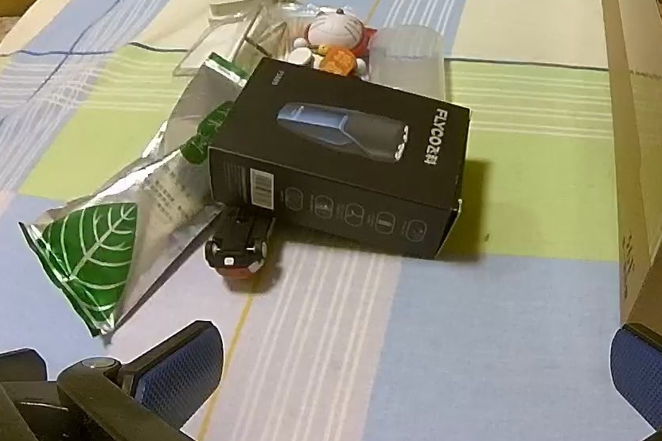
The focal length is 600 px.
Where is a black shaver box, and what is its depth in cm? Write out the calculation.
Position in the image: (348, 169)
Edge pixels: (220, 125), (461, 189)
Size in the image = √((461 − 220)² + (189 − 125)²) = 249 px
Physical size ≈ 12.6 cm
Depth = focal length × physical size ÷ size in the image = 600 × 12.6 ÷ 249 = 30.4 cm
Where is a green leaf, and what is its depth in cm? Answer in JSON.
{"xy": [101, 249], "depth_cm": 29.1}
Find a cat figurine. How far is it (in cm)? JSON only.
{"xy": [336, 38], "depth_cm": 40.3}
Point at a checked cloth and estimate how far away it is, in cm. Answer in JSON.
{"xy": [459, 352], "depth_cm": 27.6}
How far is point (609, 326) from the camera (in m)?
0.280
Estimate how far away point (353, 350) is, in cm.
27.9
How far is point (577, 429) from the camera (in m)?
0.245
